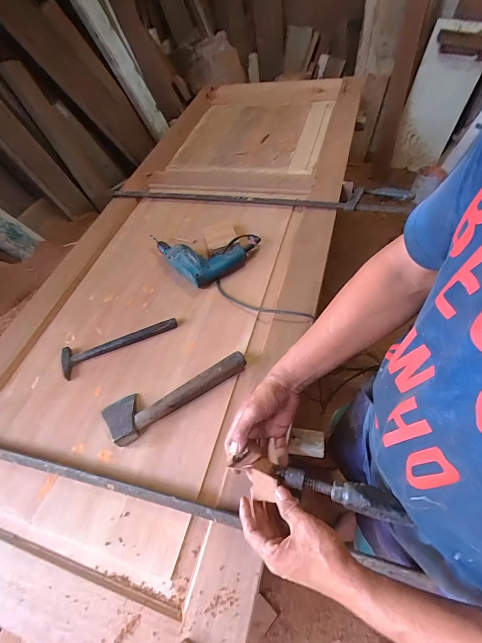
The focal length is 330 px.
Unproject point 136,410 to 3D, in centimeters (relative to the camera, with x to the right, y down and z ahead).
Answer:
(-22.4, 19.2, 70.4)

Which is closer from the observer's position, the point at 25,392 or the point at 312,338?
the point at 312,338

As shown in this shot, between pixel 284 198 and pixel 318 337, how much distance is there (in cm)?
71.9

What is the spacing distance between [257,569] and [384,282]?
476mm

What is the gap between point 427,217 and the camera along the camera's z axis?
36.6 centimetres

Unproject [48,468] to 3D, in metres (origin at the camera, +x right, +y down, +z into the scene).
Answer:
(-0.377, 0.288, 0.641)

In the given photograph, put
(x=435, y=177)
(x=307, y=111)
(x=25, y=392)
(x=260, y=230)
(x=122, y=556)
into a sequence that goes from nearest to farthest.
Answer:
(x=122, y=556) → (x=25, y=392) → (x=260, y=230) → (x=307, y=111) → (x=435, y=177)

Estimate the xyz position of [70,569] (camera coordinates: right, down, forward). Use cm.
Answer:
(-28.9, 41.9, 55.5)

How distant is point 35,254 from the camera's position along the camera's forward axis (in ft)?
4.137

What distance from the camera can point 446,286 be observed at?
0.917 ft

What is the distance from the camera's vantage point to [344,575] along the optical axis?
13.94 inches

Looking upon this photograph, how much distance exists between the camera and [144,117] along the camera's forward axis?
77.35 inches

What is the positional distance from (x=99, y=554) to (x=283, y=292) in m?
0.644

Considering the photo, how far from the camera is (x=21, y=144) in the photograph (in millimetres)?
1326

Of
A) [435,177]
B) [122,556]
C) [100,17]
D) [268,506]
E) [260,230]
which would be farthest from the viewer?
[435,177]

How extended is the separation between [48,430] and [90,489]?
0.178m

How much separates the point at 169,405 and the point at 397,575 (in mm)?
462

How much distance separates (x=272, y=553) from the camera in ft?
1.299

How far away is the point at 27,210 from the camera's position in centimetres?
148.4

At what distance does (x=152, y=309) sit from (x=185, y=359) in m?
0.194

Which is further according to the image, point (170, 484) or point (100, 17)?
point (100, 17)

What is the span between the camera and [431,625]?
1.001 ft

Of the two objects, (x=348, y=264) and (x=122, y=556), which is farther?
(x=348, y=264)
